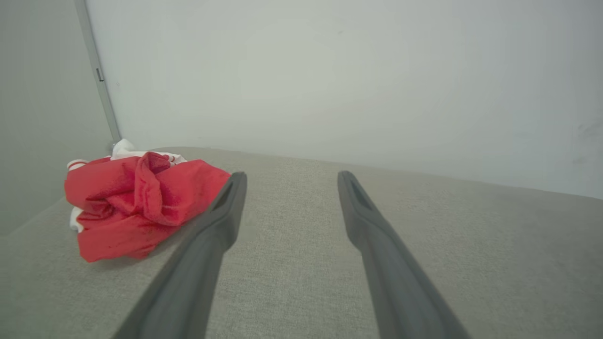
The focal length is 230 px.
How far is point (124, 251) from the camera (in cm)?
21.8
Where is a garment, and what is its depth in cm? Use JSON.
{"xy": [139, 194], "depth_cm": 23.3}
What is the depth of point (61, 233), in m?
0.27
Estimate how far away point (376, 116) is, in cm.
62.5
